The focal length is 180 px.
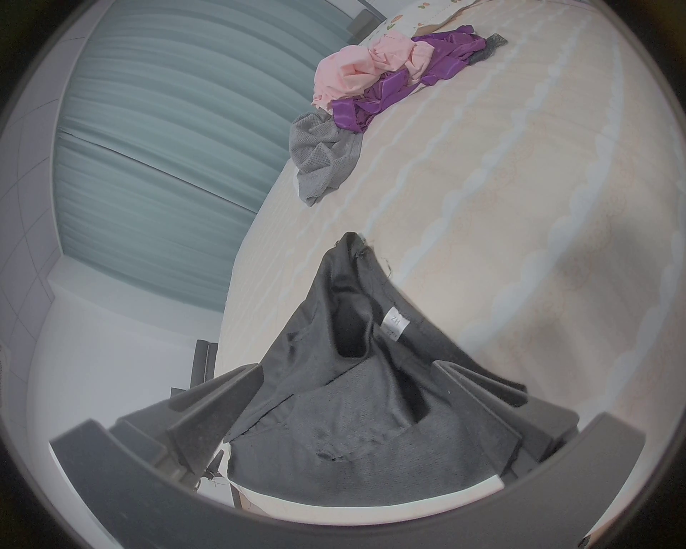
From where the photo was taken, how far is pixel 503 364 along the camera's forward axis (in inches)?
2.95

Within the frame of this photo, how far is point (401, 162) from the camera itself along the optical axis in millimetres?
190

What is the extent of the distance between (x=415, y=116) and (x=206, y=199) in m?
1.69

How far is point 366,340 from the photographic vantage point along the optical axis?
0.14m

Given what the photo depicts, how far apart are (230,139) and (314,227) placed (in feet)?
4.52

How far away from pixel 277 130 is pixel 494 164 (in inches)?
58.63

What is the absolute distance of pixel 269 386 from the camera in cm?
24.6

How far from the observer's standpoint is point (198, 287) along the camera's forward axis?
1879 mm

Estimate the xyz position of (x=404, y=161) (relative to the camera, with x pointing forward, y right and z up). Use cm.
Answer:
(18.6, 7.1, 12.9)

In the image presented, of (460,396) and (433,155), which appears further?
(433,155)

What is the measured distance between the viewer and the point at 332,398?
0.14m

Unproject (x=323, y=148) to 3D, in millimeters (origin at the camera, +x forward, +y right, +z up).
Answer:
(270, -32, 209)

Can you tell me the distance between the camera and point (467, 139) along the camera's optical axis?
0.421 feet

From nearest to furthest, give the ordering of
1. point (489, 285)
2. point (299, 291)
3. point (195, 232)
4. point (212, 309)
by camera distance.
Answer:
point (489, 285) → point (299, 291) → point (195, 232) → point (212, 309)

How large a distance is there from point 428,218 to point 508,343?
10.9cm

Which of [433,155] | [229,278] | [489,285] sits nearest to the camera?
[489,285]

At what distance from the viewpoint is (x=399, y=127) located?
0.22 metres

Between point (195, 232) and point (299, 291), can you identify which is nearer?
point (299, 291)

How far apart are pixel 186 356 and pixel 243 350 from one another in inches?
90.40

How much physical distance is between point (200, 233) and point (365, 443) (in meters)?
1.97

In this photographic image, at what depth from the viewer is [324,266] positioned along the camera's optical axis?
0.20 m

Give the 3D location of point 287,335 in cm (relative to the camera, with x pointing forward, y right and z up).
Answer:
(22.2, -6.9, -7.7)

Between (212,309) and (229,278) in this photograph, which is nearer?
(229,278)
